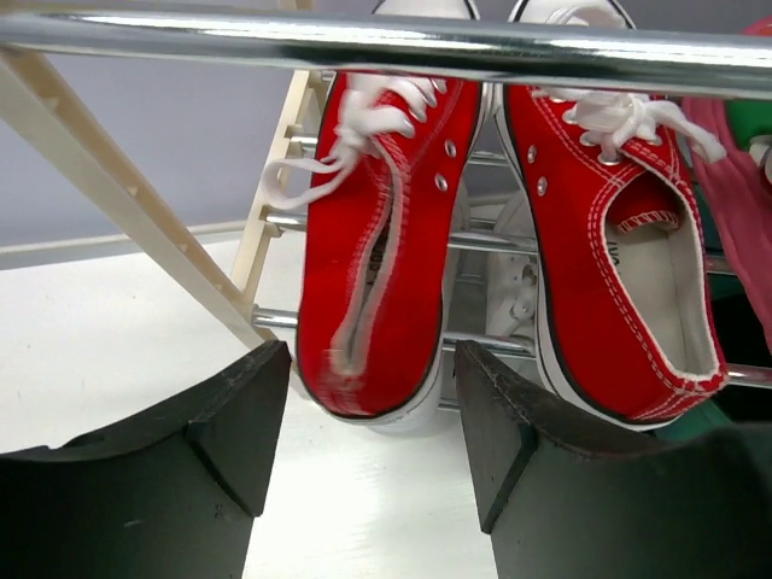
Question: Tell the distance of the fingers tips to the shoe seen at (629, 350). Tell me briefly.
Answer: My estimate: 8.5 centimetres.

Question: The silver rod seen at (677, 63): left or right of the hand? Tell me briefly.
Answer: That's right.

